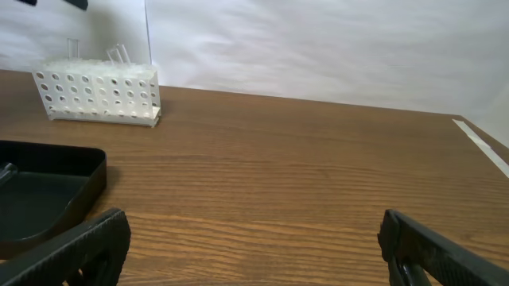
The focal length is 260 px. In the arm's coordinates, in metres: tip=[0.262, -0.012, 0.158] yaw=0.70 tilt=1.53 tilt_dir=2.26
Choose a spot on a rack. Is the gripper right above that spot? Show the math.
Rack: pixel (100, 94)
Spot straight below the gripper: below the image
Offset right in the image ~ -0.249 m
Offset up in the image ~ 0.336 m
Image right, in the arm's axes = (cos(yaw), sin(yaw)) = (cos(0.70), sin(0.70)) = (0.765, 0.644)
Image up, in the arm's axes = (-sin(yaw), cos(yaw)) = (-0.644, 0.765)
Move = offset right * image right + offset up * image up = -0.249 * (0.765, 0.644) + 0.336 * (-0.644, 0.765) = (-0.407, 0.097) m
Target = tip + move = (0.262, -0.012) + (-0.407, 0.097) = (-0.145, 0.085) m
Distance to move = sqrt((-0.407)**2 + 0.097**2) = 0.418 m
Lined up (within 0.02 m)? 0.418 >= 0.02, so no
